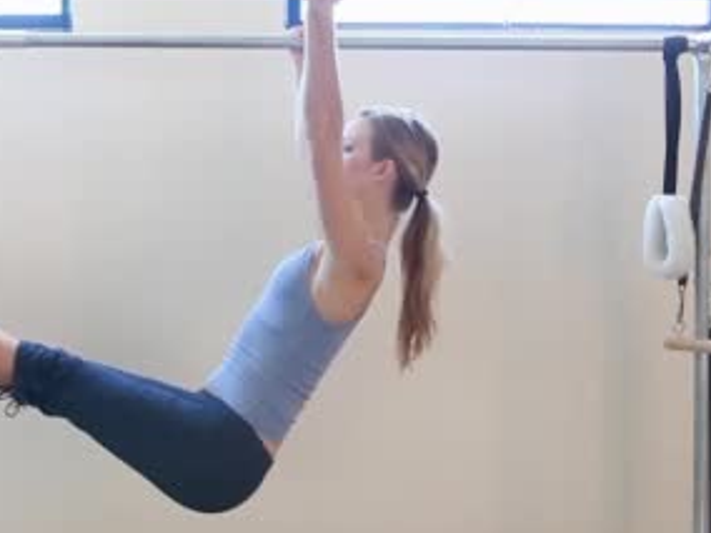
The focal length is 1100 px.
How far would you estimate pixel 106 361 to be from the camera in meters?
2.67

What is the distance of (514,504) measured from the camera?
9.12 feet

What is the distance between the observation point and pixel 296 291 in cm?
216

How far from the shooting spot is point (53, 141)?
8.72 ft

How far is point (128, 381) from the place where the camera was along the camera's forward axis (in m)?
2.07

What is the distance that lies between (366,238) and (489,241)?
805 mm

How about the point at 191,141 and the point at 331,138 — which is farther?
the point at 191,141

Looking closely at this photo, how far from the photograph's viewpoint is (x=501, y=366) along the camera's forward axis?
2781 millimetres

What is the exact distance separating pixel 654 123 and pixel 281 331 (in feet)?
4.00

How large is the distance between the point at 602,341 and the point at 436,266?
0.68 m

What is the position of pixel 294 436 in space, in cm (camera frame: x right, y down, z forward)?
(-15, 42, 271)

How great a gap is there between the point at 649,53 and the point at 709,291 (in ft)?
2.11

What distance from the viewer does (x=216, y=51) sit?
2.72 m

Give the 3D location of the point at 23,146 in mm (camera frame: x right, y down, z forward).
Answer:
(-814, -297, 2649)

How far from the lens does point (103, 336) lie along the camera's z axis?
8.76 ft

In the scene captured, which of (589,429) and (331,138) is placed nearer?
(331,138)

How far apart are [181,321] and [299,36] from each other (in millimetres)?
781

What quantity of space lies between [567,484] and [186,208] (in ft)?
3.82

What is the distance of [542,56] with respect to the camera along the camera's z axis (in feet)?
9.22

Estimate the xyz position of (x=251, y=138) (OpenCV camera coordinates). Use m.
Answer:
(-0.26, -0.31, 2.72)

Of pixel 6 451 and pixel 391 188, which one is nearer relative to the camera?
pixel 391 188
